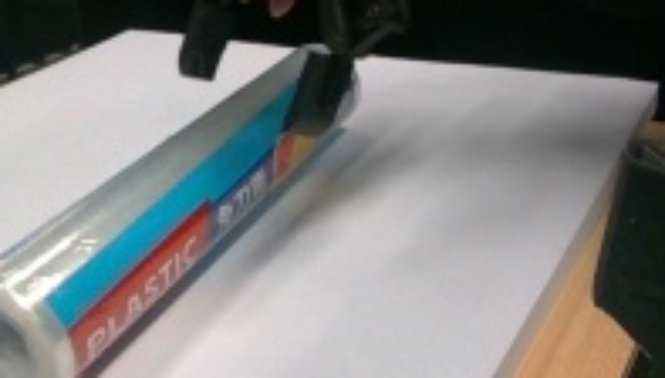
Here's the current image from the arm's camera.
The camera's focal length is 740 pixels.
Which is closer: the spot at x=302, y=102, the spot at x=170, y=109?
The spot at x=302, y=102
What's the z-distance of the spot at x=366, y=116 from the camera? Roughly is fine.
0.53 meters
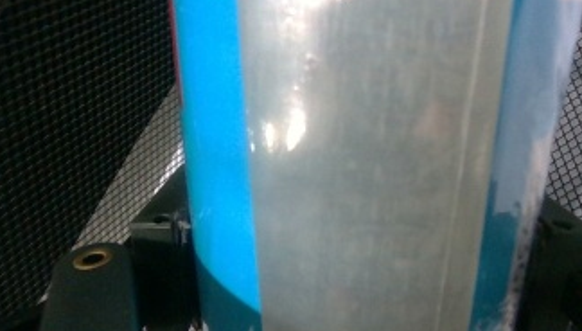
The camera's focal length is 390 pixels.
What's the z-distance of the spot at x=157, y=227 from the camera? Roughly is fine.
0.07 meters
